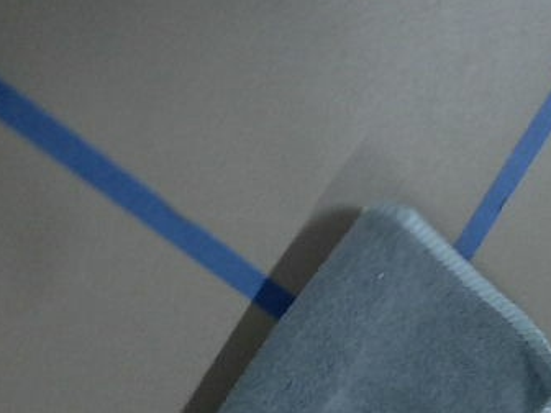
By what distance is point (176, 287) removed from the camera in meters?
0.25

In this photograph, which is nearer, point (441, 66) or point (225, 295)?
point (225, 295)

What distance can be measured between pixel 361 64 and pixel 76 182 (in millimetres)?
104

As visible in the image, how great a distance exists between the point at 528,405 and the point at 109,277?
17.3cm

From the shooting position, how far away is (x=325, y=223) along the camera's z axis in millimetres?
264

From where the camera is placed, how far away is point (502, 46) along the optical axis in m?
0.29

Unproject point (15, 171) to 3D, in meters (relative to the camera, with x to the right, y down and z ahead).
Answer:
(-0.074, -0.010, 0.231)

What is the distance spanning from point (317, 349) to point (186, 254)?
56 mm

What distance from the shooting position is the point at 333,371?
26.2cm

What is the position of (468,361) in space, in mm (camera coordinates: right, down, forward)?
(73, 59, 282)

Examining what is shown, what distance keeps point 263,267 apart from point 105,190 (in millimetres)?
56

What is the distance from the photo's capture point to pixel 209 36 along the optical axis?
249 millimetres

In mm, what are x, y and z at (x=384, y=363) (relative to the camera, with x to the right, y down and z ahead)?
(39, 56, 268)

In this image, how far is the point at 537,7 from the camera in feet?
0.96

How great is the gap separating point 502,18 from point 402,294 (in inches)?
4.41

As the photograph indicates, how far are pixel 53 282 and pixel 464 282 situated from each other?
5.70 inches

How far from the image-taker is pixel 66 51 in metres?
0.23

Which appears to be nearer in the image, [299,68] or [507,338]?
[299,68]

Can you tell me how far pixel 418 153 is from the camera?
277 mm

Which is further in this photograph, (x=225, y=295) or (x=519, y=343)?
(x=519, y=343)

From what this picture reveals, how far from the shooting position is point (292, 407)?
257 millimetres
